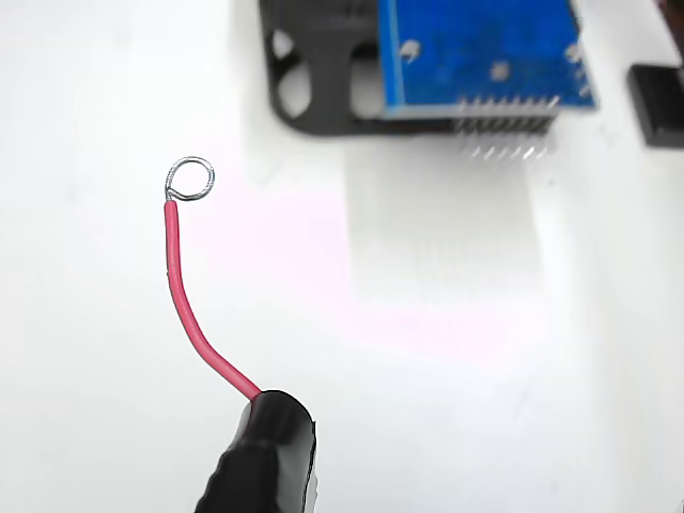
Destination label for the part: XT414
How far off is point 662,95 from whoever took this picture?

369 mm

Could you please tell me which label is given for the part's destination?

The destination label given is XT414.

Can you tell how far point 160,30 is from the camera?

396 mm

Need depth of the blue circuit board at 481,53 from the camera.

286 mm

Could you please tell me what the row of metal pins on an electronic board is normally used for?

Such pins are normally used to make electrical connections to other parts.

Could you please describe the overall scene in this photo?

A wire with red insulation and a bare looped end extends from a black, rounded holder over a white surface. Near the top, a blurry blue circuit board with a row of metal pins rests by a black frame with cut-out openings. Another dark object is partly visible at the right edge.

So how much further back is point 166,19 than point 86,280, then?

83 mm

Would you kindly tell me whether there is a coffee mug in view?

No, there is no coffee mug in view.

